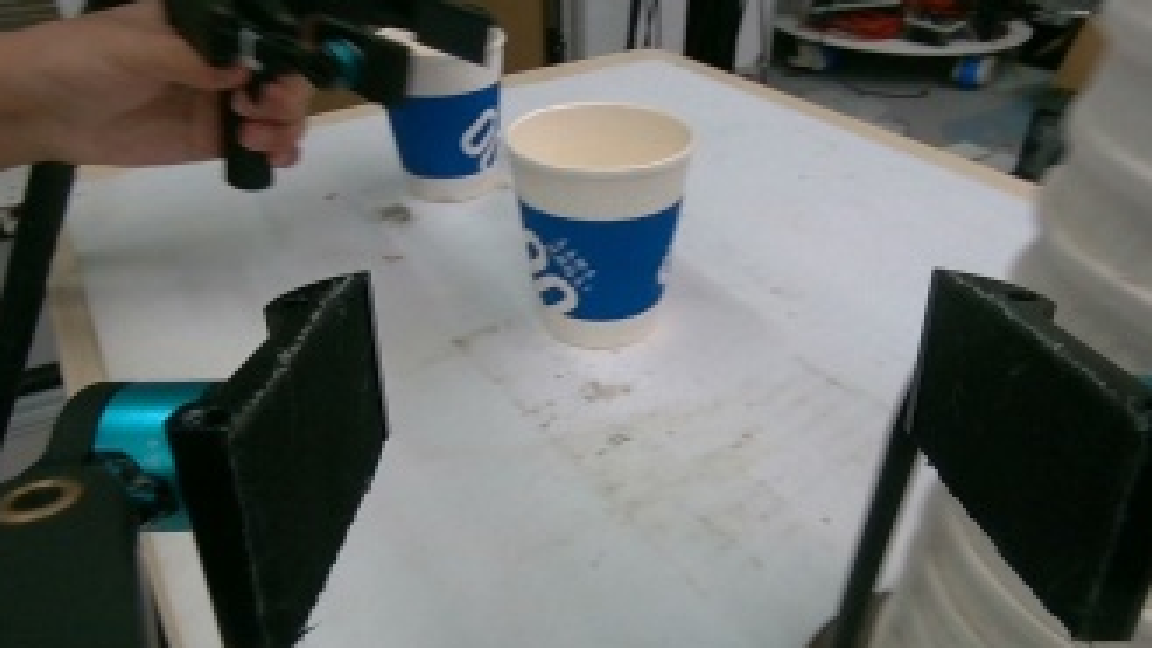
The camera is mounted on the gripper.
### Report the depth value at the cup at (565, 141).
Somewhere near 34.1cm.

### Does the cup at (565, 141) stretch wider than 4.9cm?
yes

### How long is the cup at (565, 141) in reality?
Maybe 11.0cm.

